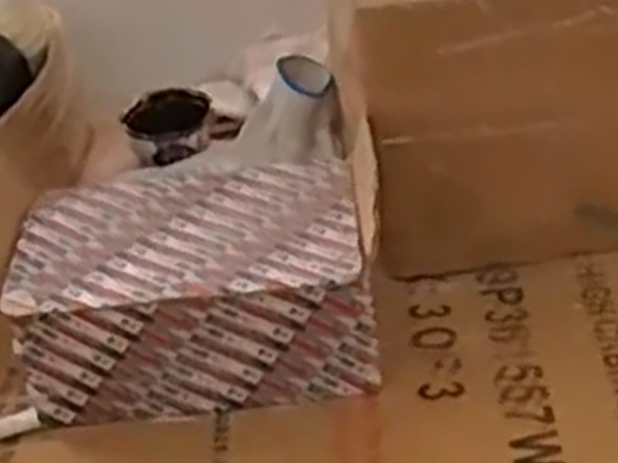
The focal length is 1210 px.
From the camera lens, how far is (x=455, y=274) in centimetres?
89.1

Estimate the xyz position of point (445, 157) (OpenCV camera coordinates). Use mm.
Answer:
(93, -51, 829)

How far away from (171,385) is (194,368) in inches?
0.86

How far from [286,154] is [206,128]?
0.406ft

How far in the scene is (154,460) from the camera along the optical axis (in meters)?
0.759

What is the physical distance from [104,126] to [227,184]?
27.4cm

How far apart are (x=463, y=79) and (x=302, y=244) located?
15.7 cm

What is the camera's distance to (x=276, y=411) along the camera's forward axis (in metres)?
0.785

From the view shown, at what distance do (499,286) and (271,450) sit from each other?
0.219 meters

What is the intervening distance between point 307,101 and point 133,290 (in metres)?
0.257

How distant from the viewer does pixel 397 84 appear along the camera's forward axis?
78.2 cm

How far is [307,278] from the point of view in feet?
2.385

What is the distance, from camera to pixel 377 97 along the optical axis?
0.786 m

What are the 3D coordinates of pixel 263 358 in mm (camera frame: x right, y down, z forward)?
(-29, 80, 765)

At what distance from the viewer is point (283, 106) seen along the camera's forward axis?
3.031 ft

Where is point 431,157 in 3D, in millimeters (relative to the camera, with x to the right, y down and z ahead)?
(84, -51, 827)

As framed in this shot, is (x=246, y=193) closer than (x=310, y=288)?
No

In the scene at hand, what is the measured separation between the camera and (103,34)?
1.006m

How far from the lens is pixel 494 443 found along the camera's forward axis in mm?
740
